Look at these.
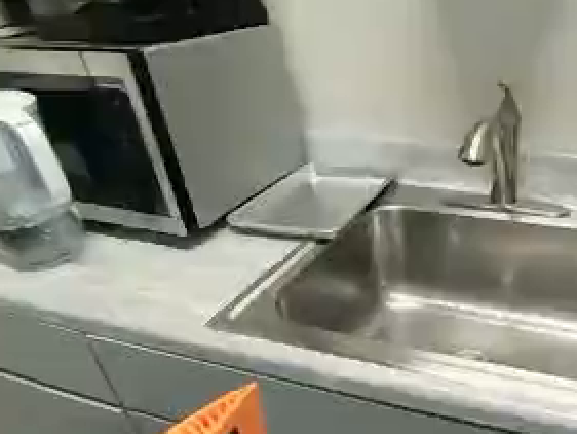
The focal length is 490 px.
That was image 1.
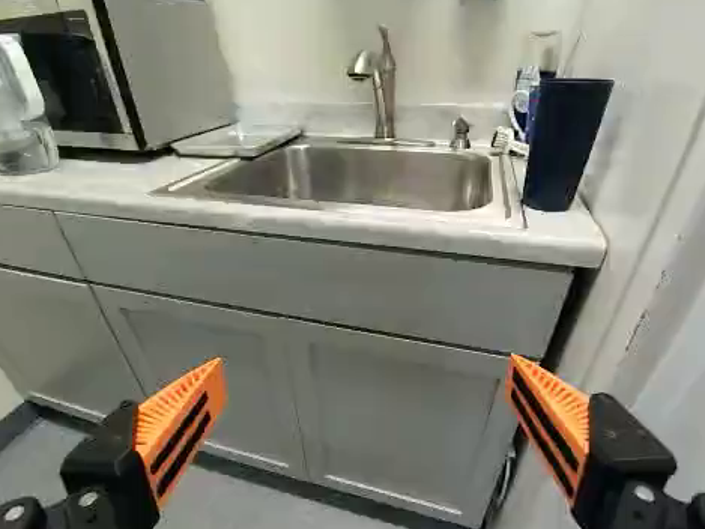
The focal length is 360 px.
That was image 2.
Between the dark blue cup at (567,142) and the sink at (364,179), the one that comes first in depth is the dark blue cup.
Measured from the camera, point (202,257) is 66.4 cm away.
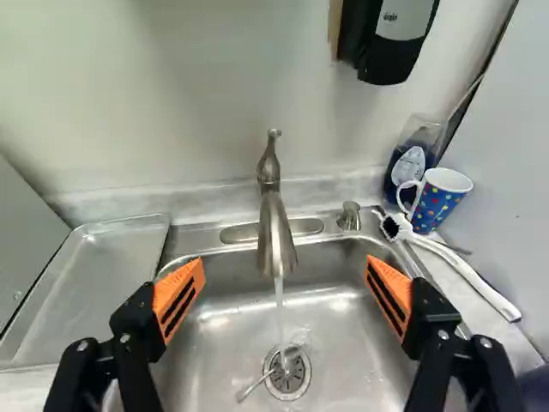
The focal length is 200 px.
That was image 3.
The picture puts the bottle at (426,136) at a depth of 42.1 cm.
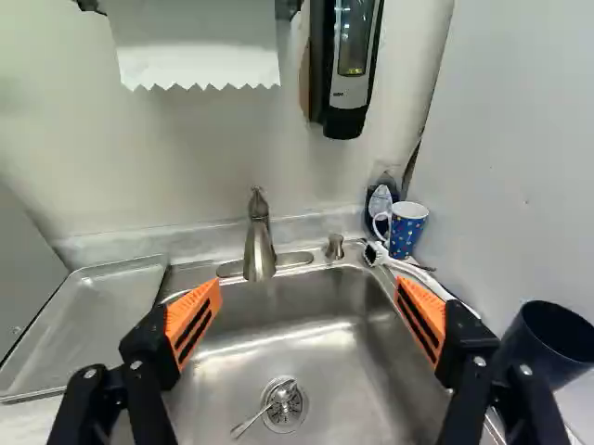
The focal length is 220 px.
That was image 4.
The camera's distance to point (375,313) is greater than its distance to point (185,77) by 28.5 cm.
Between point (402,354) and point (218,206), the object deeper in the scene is point (218,206).
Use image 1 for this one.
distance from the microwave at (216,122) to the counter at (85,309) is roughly 36.9 cm
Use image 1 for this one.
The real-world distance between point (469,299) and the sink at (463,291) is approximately 2.2 cm.
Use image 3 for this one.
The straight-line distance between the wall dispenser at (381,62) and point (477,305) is 45.8 cm.
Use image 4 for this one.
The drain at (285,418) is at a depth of 49.6 cm.
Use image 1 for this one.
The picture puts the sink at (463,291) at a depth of 94.6 cm.
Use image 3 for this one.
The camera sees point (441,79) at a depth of 41.6 cm.
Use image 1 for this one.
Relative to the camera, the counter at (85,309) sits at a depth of 84.1 cm.
